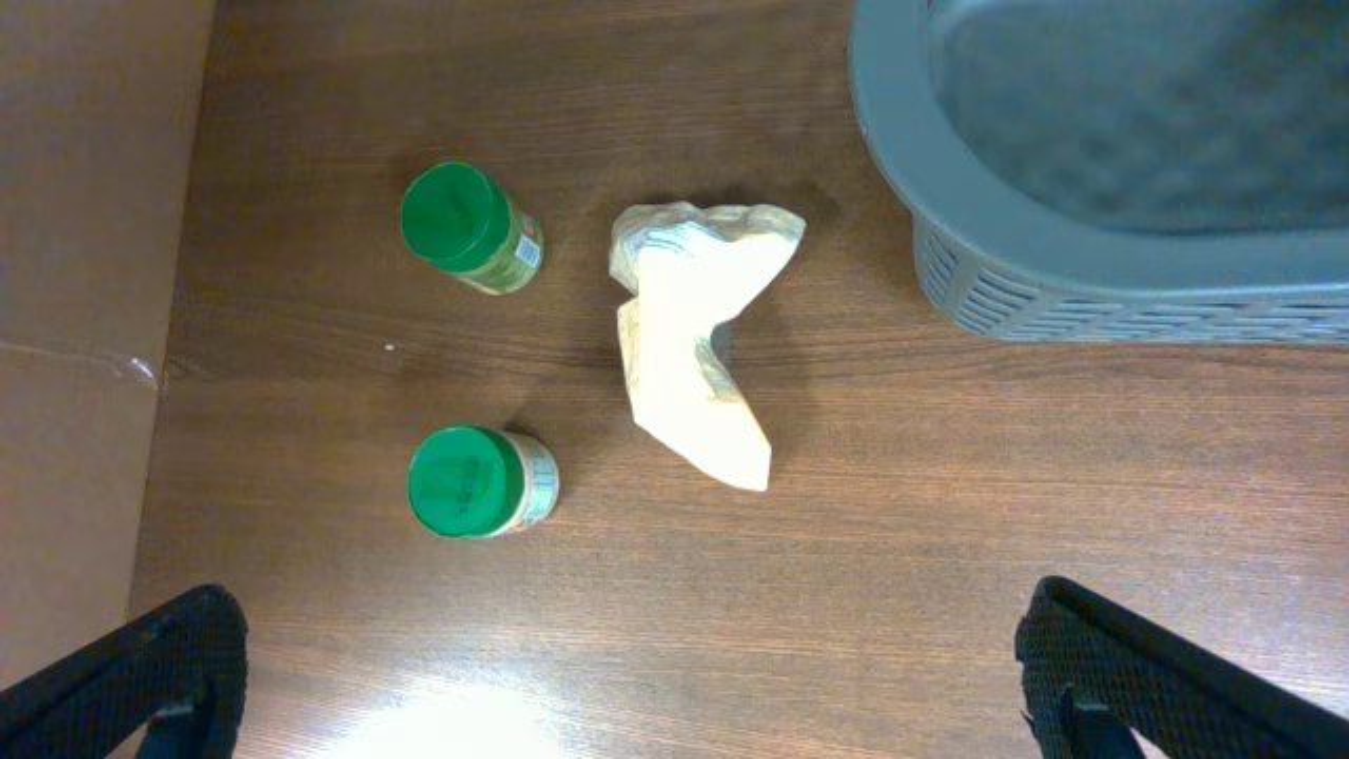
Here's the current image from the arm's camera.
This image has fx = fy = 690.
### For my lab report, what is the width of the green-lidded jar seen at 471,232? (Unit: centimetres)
6 cm.

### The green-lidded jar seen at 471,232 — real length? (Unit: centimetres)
10 cm.

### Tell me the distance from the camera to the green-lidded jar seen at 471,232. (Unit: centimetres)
43 cm.

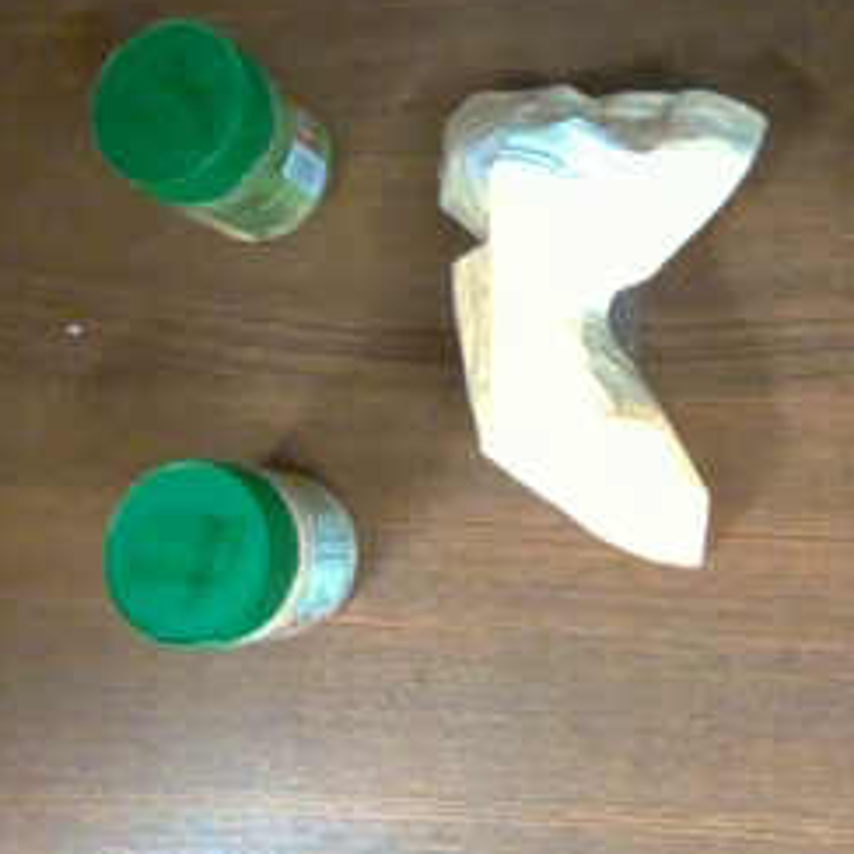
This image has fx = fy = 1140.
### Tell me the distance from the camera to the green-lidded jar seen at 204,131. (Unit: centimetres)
43 cm.

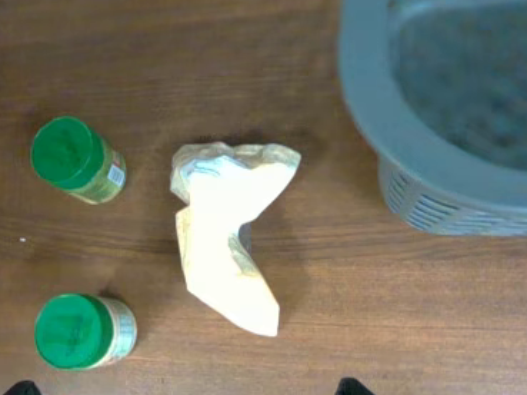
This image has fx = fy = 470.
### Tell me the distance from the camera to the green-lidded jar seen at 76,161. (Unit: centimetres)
43 cm.

